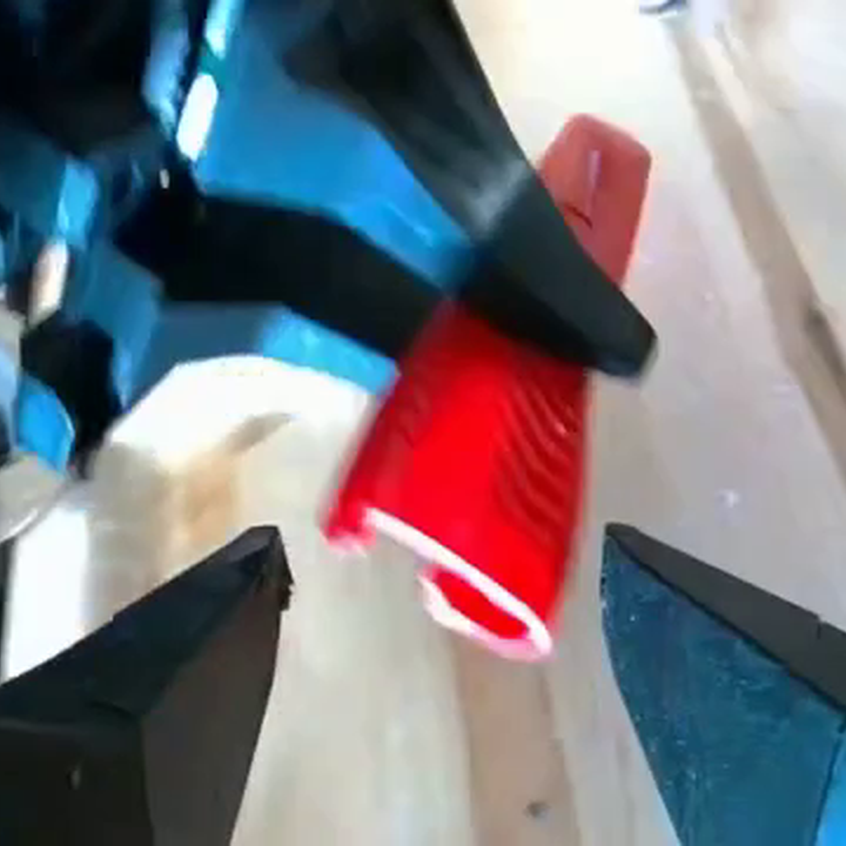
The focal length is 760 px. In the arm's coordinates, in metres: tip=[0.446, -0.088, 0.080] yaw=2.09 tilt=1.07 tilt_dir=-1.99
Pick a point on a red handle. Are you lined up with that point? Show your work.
Red handle: at (489, 471)
Where the gripper would land if lowered vertically: (451, 562)
Offset right in the image ≈ 0.012 m
Offset up in the image ≈ 0.008 m
Image right, in the arm's axes = (cos(yaw), sin(yaw)) = (cos(2.09), sin(2.09)) = (-0.496, 0.868)
Image up, in the arm's axes = (-sin(yaw), cos(yaw)) = (-0.868, -0.496)
Move = offset right * image right + offset up * image up = 0.012 * (-0.496, 0.868) + 0.008 * (-0.868, -0.496) = (-0.013, 0.006) m
New position = tip + move = (0.446, -0.088) + (-0.013, 0.006) = (0.433, -0.082) m
Length of the move = sqrt((-0.013)^2 + 0.006^2) = 0.014 m
Lined up (within 0.02 m)? 0.014 < 0.02, so yes
